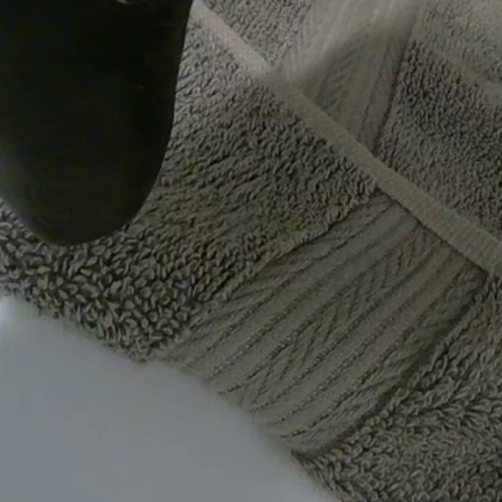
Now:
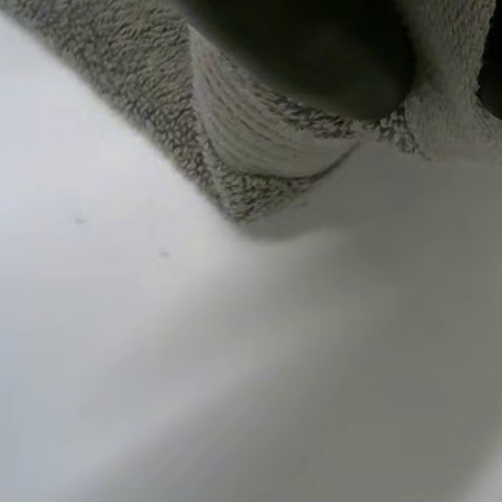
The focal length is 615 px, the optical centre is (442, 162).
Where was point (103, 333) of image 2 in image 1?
out of view
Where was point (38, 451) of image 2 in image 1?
out of view
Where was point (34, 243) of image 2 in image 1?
out of view
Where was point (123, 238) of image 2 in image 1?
out of view
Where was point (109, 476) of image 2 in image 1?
out of view
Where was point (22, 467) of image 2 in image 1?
out of view
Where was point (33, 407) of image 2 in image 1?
out of view
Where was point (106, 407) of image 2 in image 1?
out of view
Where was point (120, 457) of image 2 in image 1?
out of view
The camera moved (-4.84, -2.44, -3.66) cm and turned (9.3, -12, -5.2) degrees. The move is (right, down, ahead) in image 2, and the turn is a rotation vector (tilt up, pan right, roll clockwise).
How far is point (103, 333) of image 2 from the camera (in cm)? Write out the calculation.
Same point in image 1: out of view, so can't triangulate
Depth ≈ 15.3 cm
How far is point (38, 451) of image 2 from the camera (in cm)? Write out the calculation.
Same point in image 1: out of view, so can't triangulate
Depth ≈ 13.4 cm
